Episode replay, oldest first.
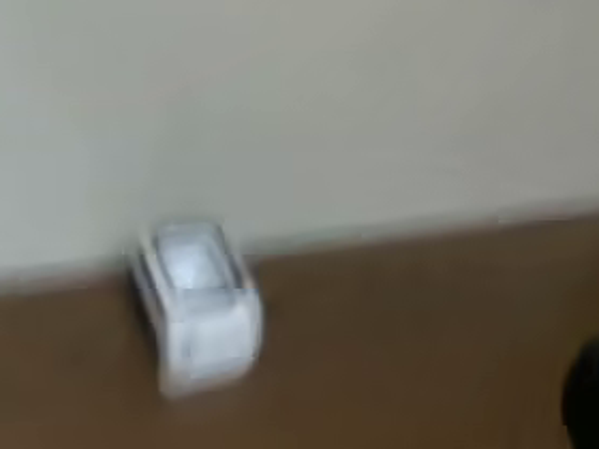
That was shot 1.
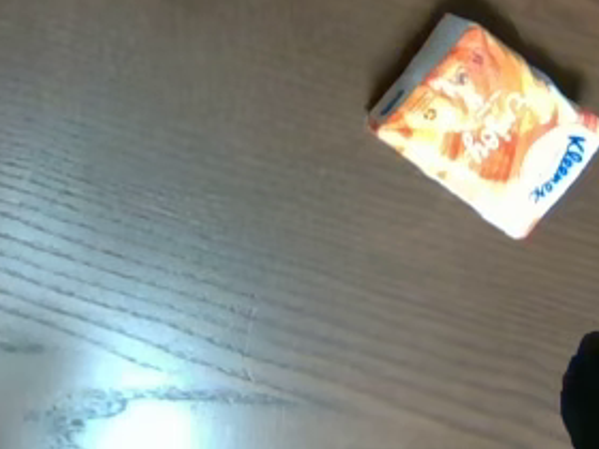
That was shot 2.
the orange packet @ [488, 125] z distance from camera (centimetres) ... 25
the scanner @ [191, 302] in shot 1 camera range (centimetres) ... 59
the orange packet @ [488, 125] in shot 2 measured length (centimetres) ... 7
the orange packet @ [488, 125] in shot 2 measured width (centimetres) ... 5
